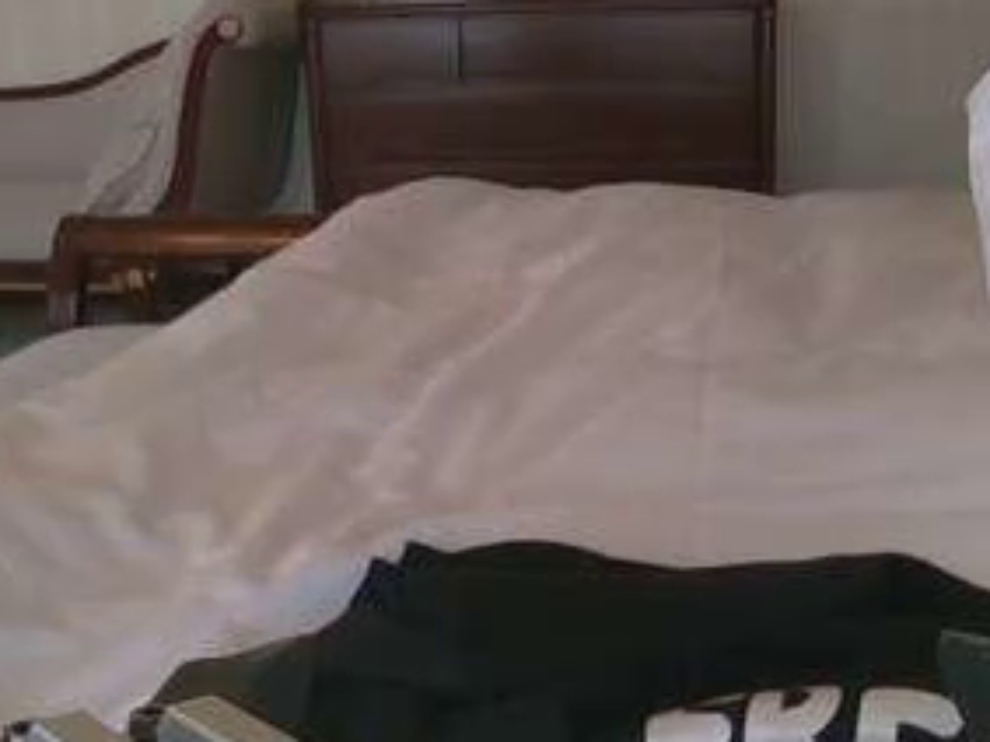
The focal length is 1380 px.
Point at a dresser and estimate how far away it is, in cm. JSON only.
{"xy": [561, 85], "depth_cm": 329.0}
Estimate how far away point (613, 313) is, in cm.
116.2
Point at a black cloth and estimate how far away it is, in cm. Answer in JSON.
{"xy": [505, 663], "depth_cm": 52.0}
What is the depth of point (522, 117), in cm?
332.1
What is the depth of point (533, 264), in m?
1.404
